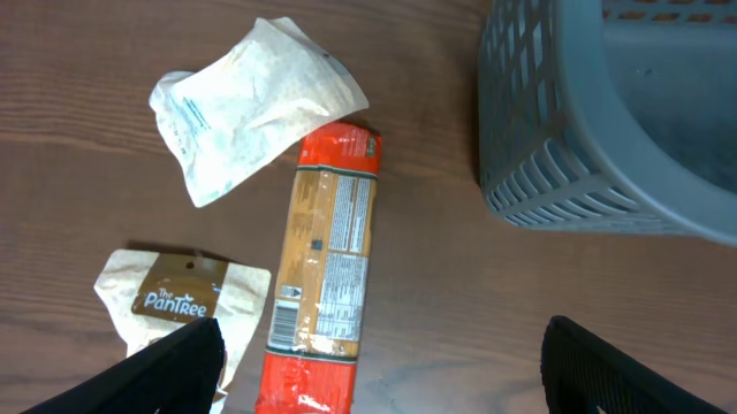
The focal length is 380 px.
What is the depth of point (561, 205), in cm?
23.3
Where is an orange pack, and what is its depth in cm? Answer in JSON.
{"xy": [308, 378], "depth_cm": 34.1}
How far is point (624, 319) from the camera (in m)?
0.384
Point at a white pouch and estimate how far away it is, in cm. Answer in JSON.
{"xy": [238, 109], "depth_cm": 38.2}
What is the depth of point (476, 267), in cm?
39.2
